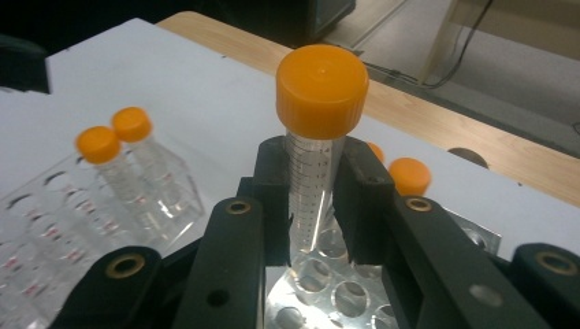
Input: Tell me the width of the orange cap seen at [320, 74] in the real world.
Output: 1.7 centimetres
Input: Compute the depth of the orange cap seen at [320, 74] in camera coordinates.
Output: 5.7 centimetres
